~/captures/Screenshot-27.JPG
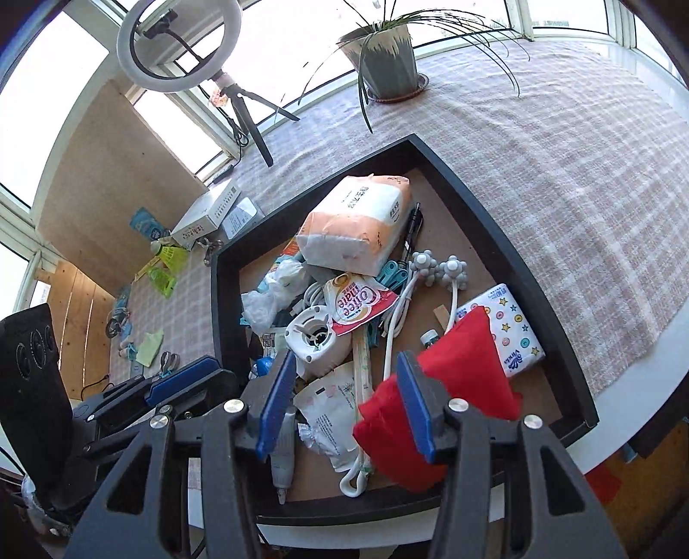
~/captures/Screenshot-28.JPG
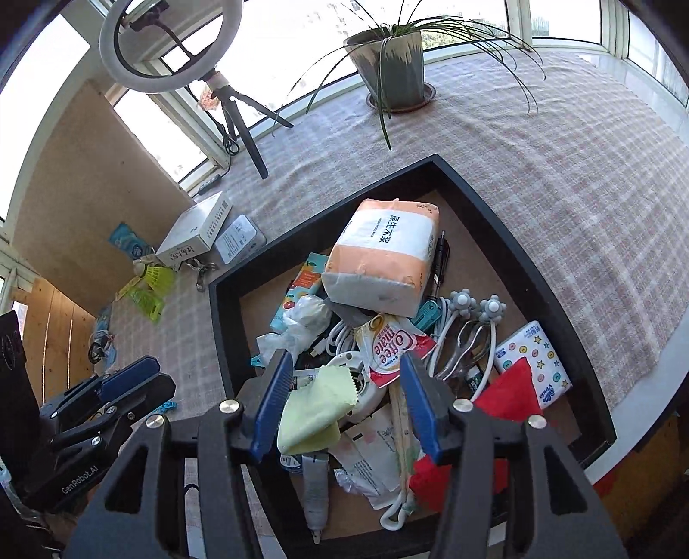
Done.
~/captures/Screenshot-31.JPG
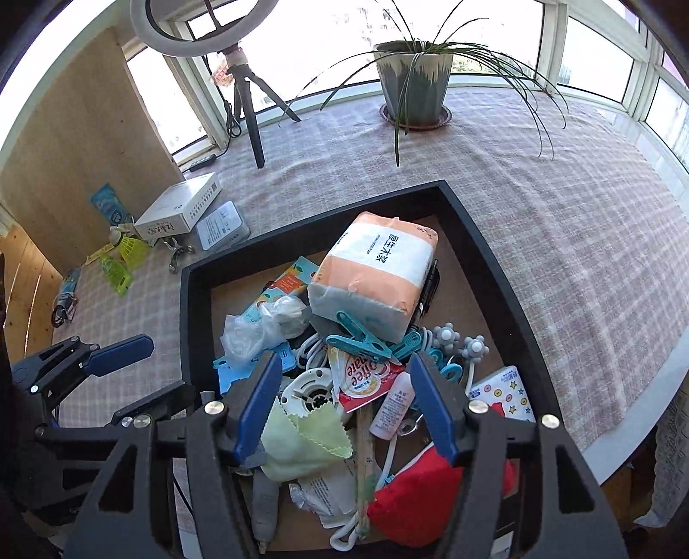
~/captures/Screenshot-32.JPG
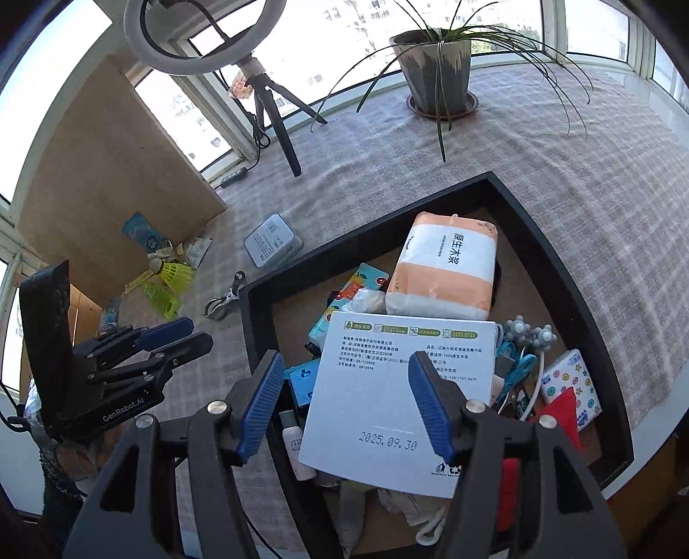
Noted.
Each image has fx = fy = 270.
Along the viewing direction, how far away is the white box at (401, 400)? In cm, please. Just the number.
15.5
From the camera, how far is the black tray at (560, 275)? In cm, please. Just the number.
17.9
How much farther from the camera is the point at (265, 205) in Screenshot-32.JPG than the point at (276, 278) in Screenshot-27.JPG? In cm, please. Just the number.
13.7
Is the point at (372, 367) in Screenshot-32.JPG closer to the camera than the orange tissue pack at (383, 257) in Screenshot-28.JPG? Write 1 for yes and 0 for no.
1
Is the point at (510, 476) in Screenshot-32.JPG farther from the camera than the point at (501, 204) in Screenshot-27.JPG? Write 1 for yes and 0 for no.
0
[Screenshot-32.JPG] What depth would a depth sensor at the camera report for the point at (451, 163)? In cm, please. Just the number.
32.0
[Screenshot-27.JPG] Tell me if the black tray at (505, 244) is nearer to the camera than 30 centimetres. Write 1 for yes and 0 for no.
1
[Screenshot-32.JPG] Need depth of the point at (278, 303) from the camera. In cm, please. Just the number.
32.2
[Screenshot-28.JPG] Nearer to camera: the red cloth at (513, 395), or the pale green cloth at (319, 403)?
red cloth
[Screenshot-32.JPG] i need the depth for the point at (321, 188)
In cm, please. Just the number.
37.7
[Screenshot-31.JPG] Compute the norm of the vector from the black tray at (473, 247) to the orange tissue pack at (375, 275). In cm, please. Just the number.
10.8
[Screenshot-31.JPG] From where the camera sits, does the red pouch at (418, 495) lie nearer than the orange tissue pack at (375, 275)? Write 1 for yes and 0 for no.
1
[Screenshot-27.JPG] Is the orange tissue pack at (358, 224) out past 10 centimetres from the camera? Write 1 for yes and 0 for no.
1
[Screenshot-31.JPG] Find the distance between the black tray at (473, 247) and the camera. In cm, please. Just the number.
22.9
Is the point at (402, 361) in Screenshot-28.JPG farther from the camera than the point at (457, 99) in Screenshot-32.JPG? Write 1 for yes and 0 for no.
0
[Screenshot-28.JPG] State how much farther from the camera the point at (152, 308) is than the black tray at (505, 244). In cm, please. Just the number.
20.8
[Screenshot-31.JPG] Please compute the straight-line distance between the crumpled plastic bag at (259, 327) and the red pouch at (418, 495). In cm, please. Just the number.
18.3
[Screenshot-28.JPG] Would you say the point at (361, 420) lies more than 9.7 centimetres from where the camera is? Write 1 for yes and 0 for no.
1
